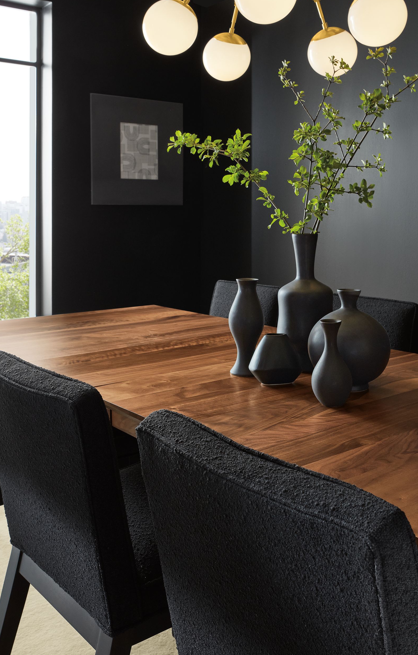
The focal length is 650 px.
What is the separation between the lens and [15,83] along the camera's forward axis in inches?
175

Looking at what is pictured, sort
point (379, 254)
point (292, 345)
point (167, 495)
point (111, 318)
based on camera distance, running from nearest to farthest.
point (167, 495)
point (292, 345)
point (111, 318)
point (379, 254)

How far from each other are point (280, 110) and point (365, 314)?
336 centimetres

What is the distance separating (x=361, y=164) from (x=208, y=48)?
68.1 inches

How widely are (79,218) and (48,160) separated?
1.45ft

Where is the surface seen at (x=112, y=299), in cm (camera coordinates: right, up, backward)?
(-72, 21, -485)

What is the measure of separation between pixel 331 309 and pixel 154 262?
3438 millimetres

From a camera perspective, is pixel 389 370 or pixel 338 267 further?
pixel 338 267

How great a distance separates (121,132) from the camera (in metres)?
4.74

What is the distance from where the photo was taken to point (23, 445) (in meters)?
1.15

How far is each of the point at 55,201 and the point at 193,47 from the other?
1.77 meters

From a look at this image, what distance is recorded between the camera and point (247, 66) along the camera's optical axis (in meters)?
2.26

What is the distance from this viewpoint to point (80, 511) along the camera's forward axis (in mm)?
1081

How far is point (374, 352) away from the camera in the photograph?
151 cm

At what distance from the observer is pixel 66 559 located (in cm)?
119

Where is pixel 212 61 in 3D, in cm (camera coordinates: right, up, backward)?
(1, 93, -229)

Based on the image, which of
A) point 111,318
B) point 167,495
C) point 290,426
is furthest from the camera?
point 111,318

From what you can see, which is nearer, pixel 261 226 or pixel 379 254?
pixel 379 254

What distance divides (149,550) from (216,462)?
66cm

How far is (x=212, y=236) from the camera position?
523cm

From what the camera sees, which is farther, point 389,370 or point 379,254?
point 379,254

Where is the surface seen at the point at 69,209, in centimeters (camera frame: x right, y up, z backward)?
(-98, 83, -456)

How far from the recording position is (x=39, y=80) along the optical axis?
4.52 meters
